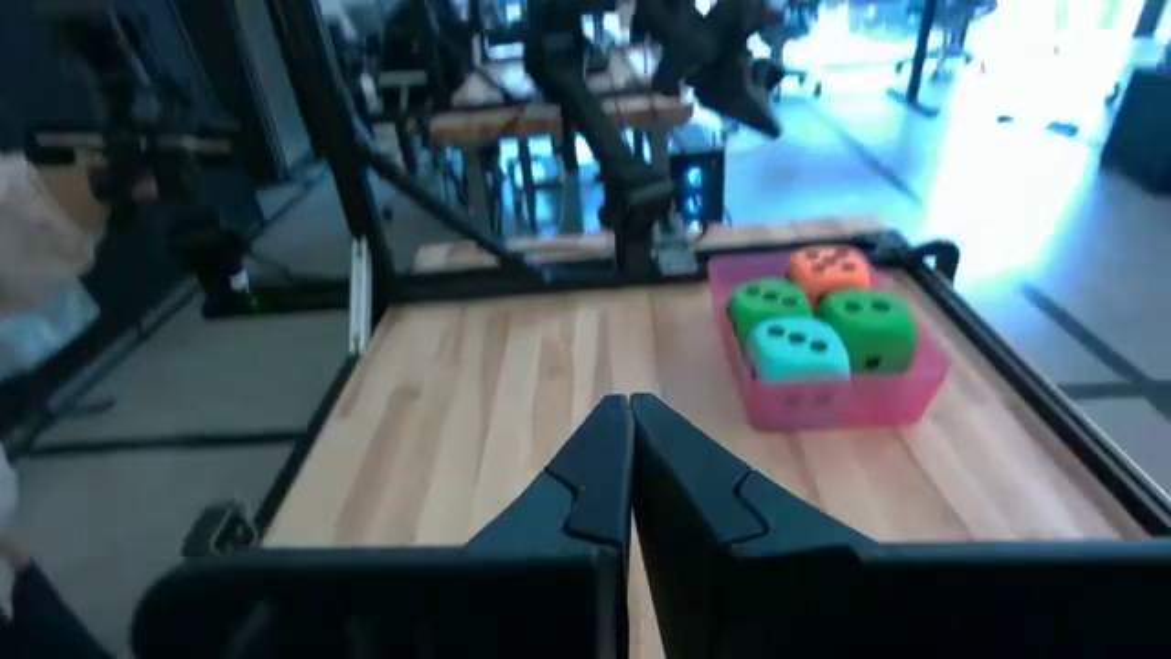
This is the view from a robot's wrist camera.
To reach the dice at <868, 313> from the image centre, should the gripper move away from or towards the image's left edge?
Away from.
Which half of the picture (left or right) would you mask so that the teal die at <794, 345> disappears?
Right.
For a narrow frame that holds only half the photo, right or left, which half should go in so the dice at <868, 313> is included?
Right.
